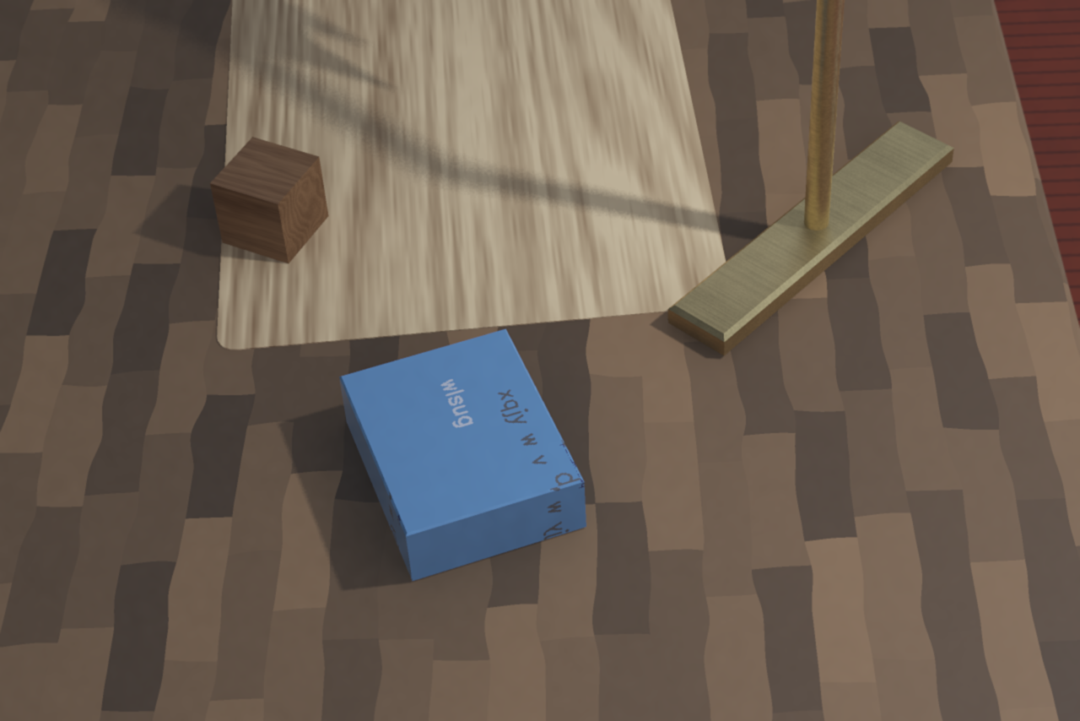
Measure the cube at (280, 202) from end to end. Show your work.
True size ≈ 5.5 cm
Endpoints: (211, 181), (326, 217)
Size in the image = sqrt((326 - 211)^2 + (217 - 181)^2) = 121 px
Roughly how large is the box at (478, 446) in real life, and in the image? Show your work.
True size ≈ 7.3 cm
Endpoints: (371, 480), (554, 423)
Size in the image = sqrt((554 - 371)^2 + (480 - 423)^2) = 192 px
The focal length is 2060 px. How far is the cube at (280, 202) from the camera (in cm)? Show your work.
Distance from the camera = focal length * true size / size in the image = 2060 * 5.5 / 121 = 93.6 cm
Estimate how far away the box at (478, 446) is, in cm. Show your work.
Distance from the camera = focal length * true size / size in the image = 2060 * 7.3 / 192 = 78.3 cm
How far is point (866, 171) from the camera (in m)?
0.901
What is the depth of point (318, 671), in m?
0.739
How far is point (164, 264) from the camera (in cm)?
89.7
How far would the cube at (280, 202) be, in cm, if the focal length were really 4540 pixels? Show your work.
Distance from the camera = focal length * true size / size in the image = 4540 * 5.5 / 121 = 206.4 cm
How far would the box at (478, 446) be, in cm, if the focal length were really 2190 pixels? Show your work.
Distance from the camera = focal length * true size / size in the image = 2190 * 7.3 / 192 = 83.3 cm
